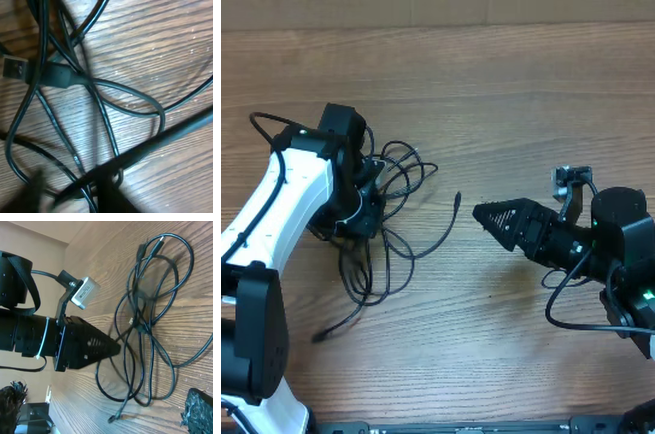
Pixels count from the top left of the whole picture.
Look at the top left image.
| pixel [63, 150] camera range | 16.4 cm. |
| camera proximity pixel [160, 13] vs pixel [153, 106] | Pixel [160, 13]. |
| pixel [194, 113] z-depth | 18.5 cm. |
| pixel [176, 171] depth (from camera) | 21.7 cm. |
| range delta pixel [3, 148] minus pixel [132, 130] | -2.9 cm. |
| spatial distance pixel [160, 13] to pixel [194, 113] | 9.4 cm. |
